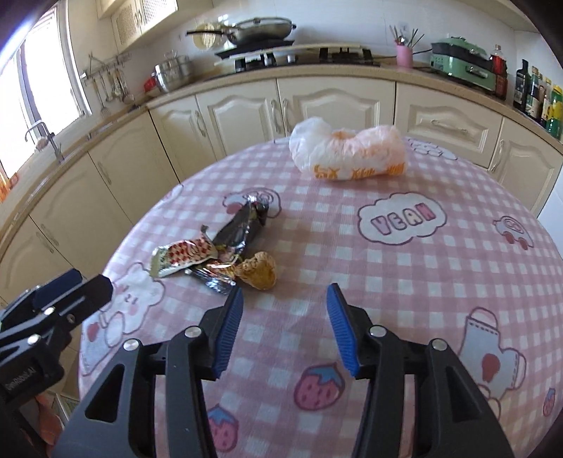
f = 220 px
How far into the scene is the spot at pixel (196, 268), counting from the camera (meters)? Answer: 0.165 m
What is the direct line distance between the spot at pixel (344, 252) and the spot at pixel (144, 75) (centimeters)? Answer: 202.7 cm
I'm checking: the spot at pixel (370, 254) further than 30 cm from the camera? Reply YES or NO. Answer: NO
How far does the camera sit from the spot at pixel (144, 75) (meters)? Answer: 1.131 m
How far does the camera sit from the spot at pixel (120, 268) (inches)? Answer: 7.2 in
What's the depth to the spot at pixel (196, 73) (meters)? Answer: 1.149 m
